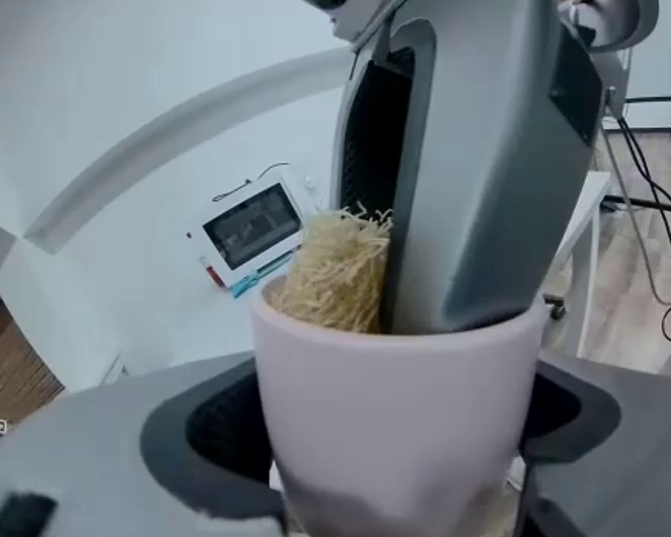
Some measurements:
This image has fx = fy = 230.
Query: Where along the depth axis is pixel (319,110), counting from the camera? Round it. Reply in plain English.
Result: Pixel (319,110) has a depth from the camera of 104 cm.
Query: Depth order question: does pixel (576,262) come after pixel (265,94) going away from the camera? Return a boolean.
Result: false
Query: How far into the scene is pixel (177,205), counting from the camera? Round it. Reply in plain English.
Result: In this image, the depth of pixel (177,205) is roughly 103 cm.
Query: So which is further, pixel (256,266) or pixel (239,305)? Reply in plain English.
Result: Of the pair pixel (256,266) and pixel (239,305), the one farther out is pixel (256,266).
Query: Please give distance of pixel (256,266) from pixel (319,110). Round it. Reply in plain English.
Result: Measured in 3D, the distance from pixel (256,266) to pixel (319,110) is 87 cm.
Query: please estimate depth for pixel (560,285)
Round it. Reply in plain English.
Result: The distance from the camera to pixel (560,285) is 81 cm.
